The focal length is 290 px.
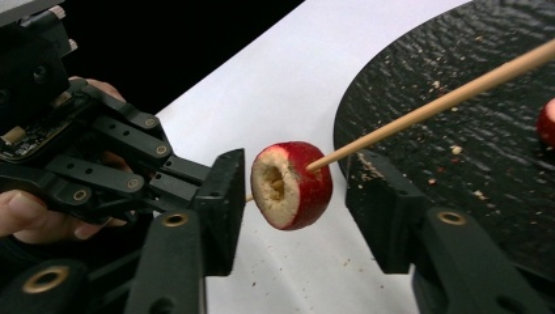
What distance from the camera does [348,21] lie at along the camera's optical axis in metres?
0.353

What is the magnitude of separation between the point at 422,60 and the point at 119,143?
0.210m

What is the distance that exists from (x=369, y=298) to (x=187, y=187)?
0.337 ft

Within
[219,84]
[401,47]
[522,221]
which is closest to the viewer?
[522,221]

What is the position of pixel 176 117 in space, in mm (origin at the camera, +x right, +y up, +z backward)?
(-157, 62, -442)

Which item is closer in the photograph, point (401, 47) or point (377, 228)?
point (377, 228)

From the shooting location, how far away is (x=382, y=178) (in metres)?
0.076

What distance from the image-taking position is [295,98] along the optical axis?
0.298m

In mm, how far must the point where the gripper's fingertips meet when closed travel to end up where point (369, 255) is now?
74

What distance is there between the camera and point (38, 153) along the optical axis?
0.136 metres

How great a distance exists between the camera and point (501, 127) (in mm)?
151

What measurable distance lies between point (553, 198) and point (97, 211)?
0.654ft

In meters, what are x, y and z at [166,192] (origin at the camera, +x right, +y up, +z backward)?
(-0.049, -0.016, -0.127)

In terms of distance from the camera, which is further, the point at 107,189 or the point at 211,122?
the point at 211,122

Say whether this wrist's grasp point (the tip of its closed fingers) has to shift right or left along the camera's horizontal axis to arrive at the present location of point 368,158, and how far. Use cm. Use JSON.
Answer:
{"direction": "right", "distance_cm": 1.9}

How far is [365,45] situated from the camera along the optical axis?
296 mm

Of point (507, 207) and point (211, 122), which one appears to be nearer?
point (507, 207)

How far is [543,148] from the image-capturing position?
0.134m

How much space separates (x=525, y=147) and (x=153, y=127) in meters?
0.188

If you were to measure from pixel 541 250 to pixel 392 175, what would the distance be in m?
0.074

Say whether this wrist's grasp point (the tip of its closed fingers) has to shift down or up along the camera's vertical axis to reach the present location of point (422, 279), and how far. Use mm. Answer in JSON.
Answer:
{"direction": "down", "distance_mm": 21}

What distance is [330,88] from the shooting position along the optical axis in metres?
0.277

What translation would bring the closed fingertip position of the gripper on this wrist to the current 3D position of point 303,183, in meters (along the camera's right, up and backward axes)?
(-0.001, -0.002, 0.027)

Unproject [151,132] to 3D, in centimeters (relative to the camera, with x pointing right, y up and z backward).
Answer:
(-6.7, 1.3, -15.2)

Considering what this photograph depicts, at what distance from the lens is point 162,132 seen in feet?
0.516

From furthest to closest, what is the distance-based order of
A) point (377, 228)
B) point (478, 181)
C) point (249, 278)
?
point (249, 278) > point (478, 181) > point (377, 228)
